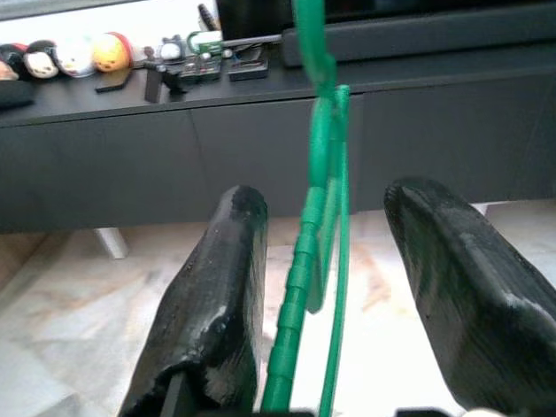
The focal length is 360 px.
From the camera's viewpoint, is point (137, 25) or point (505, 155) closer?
point (505, 155)

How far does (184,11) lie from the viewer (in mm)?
1062

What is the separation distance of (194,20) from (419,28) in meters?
0.66

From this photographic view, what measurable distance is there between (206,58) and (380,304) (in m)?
0.86

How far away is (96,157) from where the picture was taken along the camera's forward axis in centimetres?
88.7

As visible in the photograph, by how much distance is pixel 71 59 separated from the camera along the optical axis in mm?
1049

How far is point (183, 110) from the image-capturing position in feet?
2.68

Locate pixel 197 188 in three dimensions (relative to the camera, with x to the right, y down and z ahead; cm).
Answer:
(-21.0, -5.3, 92.9)

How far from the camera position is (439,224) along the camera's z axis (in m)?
0.07

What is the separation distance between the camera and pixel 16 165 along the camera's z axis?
90.5cm

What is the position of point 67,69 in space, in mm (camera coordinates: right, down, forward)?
(-635, -420, 1060)

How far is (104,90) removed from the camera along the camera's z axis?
3.102 feet

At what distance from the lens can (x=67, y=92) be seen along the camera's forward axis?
96.6cm

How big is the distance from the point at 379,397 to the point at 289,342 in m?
0.88

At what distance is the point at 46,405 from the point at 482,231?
112.6cm

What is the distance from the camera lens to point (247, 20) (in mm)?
930

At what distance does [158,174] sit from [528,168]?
0.93m

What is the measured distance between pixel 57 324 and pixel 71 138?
0.60 meters

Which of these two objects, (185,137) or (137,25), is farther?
(137,25)

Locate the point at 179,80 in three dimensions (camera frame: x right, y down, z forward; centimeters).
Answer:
(-24.1, -31.3, 86.0)
